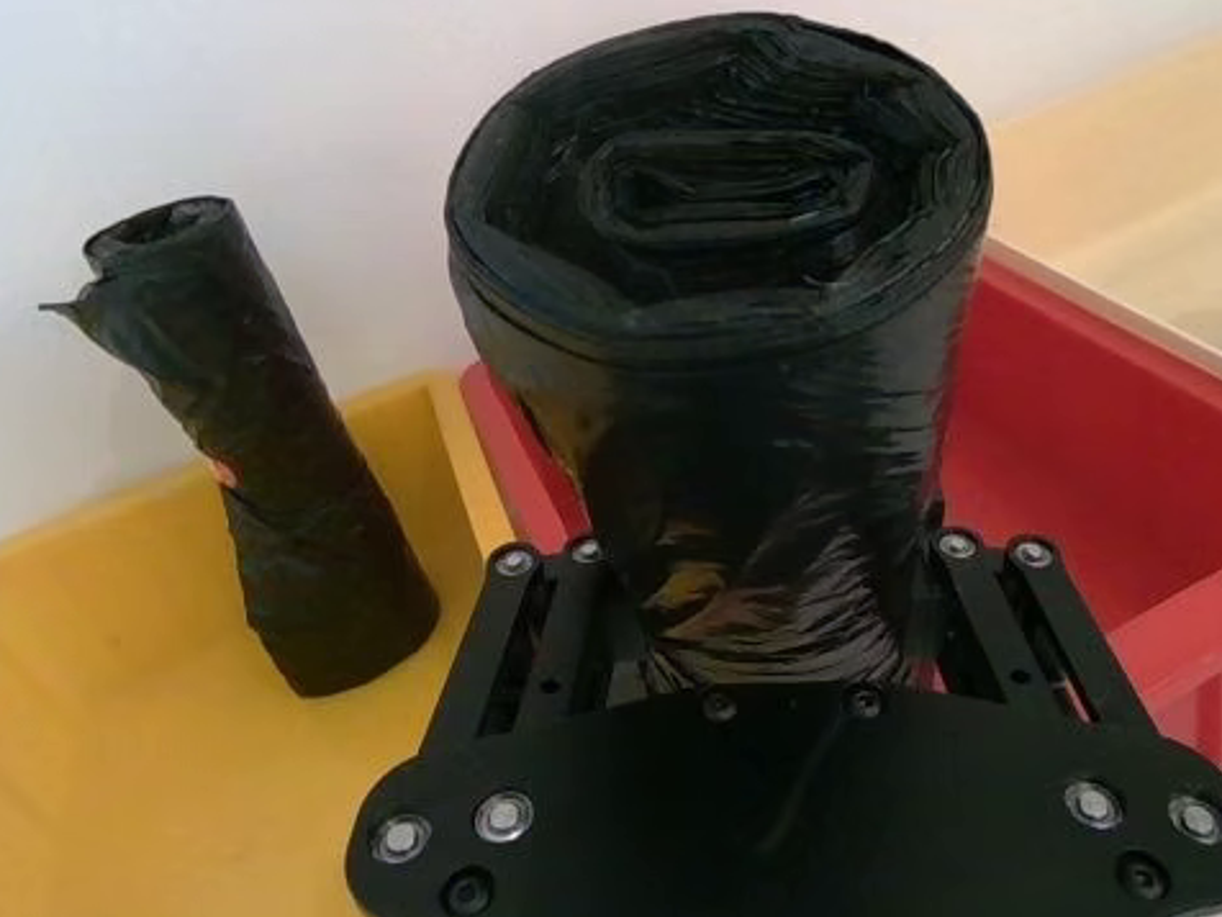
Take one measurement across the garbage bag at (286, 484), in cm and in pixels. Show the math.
Actual size ≈ 16.7 cm
Edge pixels: (120, 225), (399, 659)
Size in the image = √((399 - 120)² + (659 - 225)²) = 516 px
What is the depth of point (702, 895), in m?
0.09
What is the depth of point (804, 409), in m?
0.10
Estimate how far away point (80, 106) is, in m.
0.30
